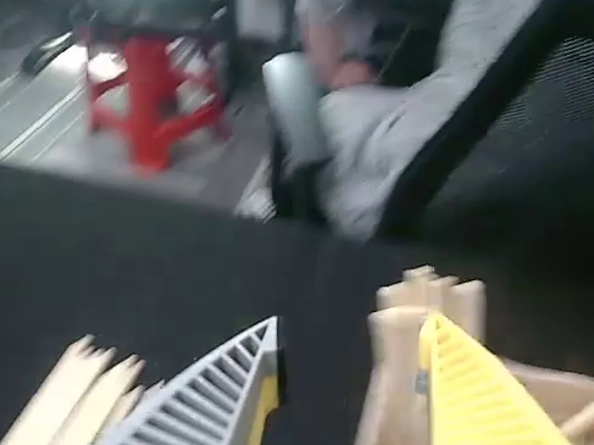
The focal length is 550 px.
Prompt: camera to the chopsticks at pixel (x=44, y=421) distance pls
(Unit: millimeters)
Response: ~328 mm

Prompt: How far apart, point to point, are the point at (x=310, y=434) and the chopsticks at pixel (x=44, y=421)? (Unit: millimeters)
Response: ~156 mm

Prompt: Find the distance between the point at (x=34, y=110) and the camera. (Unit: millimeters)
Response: ~1684 mm

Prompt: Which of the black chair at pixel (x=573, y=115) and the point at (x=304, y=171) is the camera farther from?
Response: the point at (x=304, y=171)

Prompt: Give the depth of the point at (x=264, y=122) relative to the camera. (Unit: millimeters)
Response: ~1734 mm

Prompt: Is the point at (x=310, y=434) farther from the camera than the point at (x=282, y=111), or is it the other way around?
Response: the point at (x=282, y=111)

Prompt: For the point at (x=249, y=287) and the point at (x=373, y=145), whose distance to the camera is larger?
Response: the point at (x=373, y=145)

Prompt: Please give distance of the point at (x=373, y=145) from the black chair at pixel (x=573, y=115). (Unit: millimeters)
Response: ~267 mm

